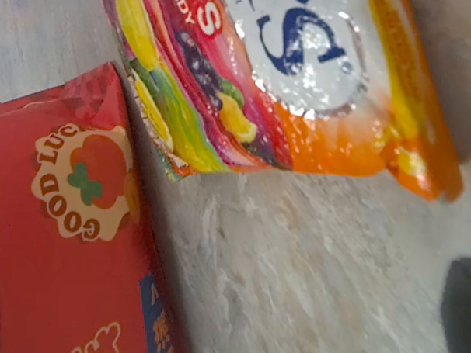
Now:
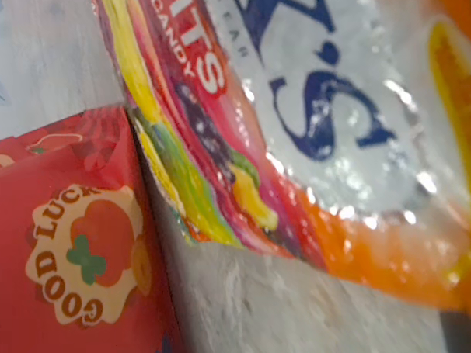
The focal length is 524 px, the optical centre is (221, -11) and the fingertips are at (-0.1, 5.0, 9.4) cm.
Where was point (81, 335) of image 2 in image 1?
[82, 249]
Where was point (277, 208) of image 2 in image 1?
[257, 120]
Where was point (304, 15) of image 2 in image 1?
out of view
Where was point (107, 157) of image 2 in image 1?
[97, 108]
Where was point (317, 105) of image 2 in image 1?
[292, 33]
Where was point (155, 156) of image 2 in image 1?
[148, 99]
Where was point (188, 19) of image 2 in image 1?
out of view
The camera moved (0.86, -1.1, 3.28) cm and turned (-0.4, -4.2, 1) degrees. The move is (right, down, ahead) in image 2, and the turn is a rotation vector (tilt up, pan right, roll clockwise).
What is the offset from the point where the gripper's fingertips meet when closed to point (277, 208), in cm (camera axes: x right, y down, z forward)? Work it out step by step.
Match in image 1: (257, 120)
Lens distortion: small
Without the rotation = (257, 120) rotated by (0.4, 4.2, -1) degrees = (298, 116)
Parallax in y = 116 - 208 = -92 px
Pixels from centre = 116 - (-11) = 127 px
Depth = (focal length * move down - pixels from centre * move ahead) / parallax = (524 * (-1.1) - 127 * 3.28) / (-92) = (-576.4 - 416.56) / (-92) = -992.96 / (-92) = 10.8 cm
Right of the camera: about 1.2 cm
Down from the camera: about 4.2 cm
From the fingertips = (right, down, depth) - fingertips = (1.2, 4.2, 10.8) - (-0.1, 5.0, 9.4) = (1.3, -0.8, 1.4) cm
Between the fingers? no
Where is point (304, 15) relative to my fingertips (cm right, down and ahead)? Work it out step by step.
Match in image 1: out of view, so can't triangulate
Depth by eye: about 7.9 cm
Right of the camera = (x - centre x) * depth / focal length = (304 - 221) * 7.9 / 524 = 1.3 cm
Down from the camera = (y - centre y) * depth / focal length = (15 - (-11)) * 7.9 / 524 = 0.4 cm
From the fingertips = (right, down, depth) - fingertips = (1.3, 0.4, 7.9) - (-0.1, 5.0, 9.4) = (1.4, -4.6, -1.5) cm
Between the fingers? no
